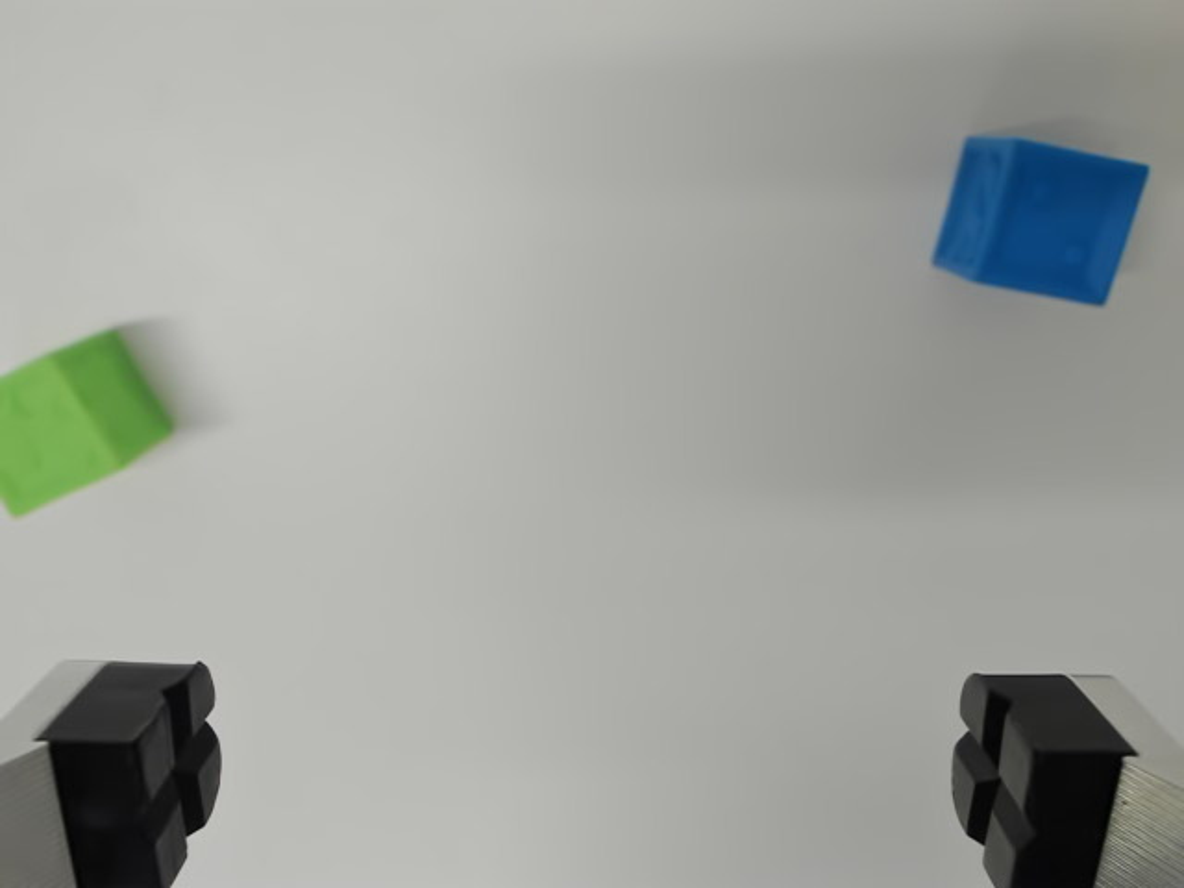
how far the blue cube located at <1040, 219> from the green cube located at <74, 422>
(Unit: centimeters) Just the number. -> 38.9
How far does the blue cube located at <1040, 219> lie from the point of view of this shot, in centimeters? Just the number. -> 35.6
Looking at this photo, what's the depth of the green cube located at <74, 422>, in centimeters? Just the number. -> 38.6
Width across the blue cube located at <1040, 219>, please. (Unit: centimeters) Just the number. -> 6.9
